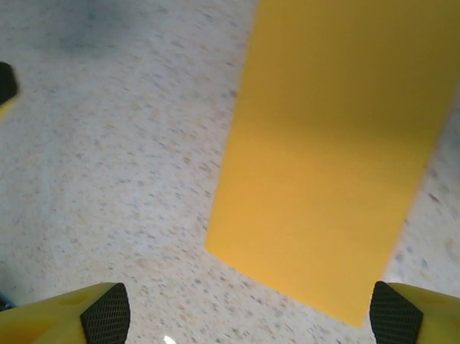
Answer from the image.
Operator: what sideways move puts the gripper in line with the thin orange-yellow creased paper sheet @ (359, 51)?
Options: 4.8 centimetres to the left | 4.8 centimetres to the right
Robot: 4.8 centimetres to the right
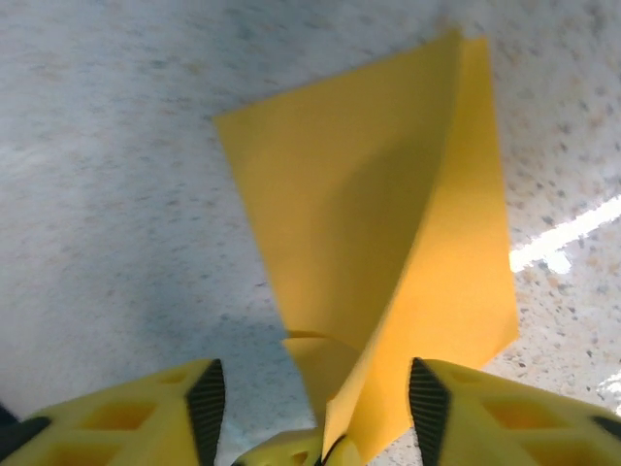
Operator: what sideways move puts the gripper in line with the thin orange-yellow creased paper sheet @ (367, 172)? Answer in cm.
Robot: 1.7 centimetres to the right.
